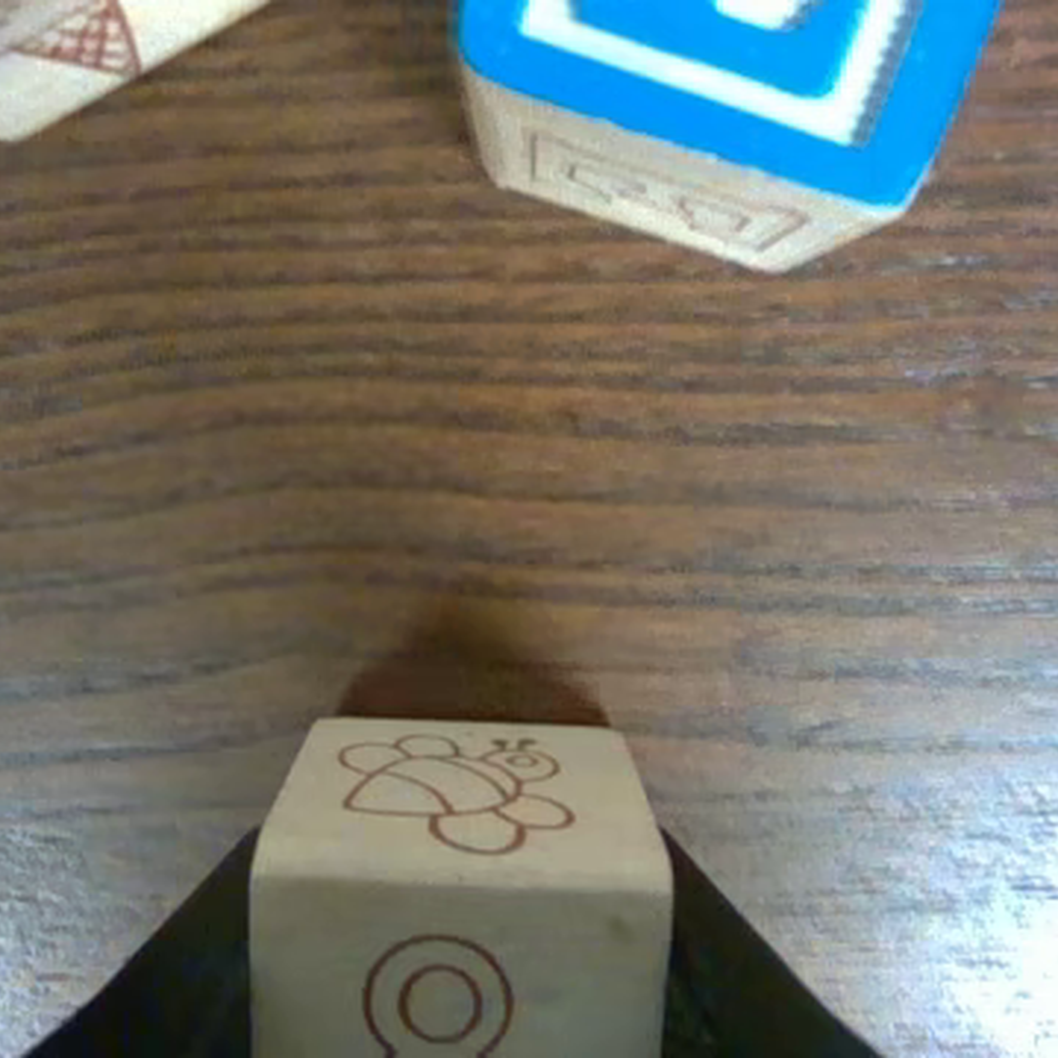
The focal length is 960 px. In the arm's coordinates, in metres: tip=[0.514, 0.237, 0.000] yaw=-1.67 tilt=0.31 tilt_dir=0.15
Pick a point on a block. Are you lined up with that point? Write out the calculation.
Block: at (462, 880)
Spot straight below the gripper: (447, 875)
Gap right in the picture: about 0.003 m
Gap up in the picture: about 0.012 m
Picture right, in the arm's axes = (cos(yaw), sin(yaw)) = (cos(-1.67), sin(-1.67)) = (-0.099, -0.995)
Picture up, in the arm's axes = (-sin(yaw), cos(yaw)) = (0.995, -0.099)
Move = gap right * picture right + gap up * picture up = 0.003 * (-0.099, -0.995) + 0.012 * (0.995, -0.099) = (0.012, -0.004) m
New position = tip + move = (0.514, 0.237) + (0.012, -0.004) = (0.526, 0.233) m
Distance to move = sqrt(0.012^2 + (-0.004)^2) = 0.013 m
Lined up (within 0.02 m)? 0.013 < 0.02, so yes
